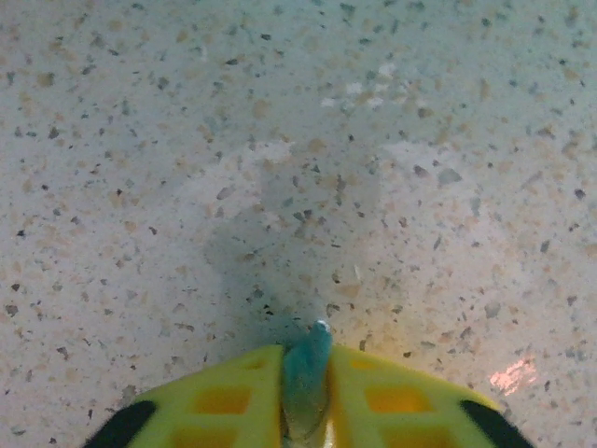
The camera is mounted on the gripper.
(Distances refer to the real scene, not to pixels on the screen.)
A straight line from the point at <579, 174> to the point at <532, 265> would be one inch long.
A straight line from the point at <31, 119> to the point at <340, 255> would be three inches long.
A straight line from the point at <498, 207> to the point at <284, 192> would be two inches long.
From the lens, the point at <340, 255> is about four inches away.
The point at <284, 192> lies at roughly four inches from the camera.
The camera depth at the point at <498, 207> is three inches.
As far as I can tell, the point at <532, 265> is four inches from the camera.
